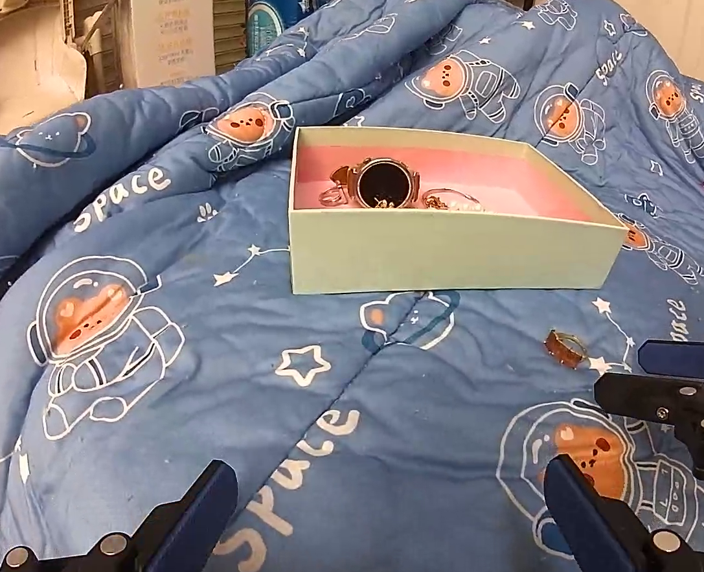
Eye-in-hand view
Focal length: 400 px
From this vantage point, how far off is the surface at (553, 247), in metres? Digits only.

0.204

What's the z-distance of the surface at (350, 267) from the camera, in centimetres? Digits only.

20.0

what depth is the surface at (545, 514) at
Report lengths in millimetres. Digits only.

112

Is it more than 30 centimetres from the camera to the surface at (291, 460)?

Nope.

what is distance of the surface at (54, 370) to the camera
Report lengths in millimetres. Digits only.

147

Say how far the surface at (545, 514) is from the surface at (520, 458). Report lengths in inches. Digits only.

1.0

